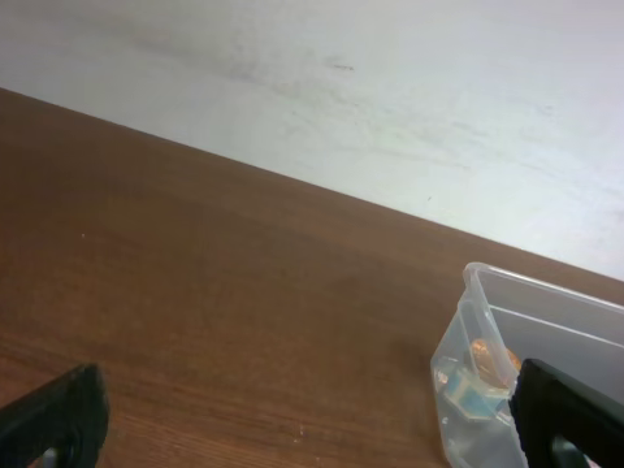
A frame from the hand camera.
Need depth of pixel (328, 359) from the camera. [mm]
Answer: 338 mm
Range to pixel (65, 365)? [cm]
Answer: 26.8 cm
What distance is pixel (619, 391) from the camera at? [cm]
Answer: 36.8 cm
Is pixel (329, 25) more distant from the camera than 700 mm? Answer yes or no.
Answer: no
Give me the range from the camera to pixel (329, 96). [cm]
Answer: 56.1 cm
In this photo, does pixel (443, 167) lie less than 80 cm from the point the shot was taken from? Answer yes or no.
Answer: yes
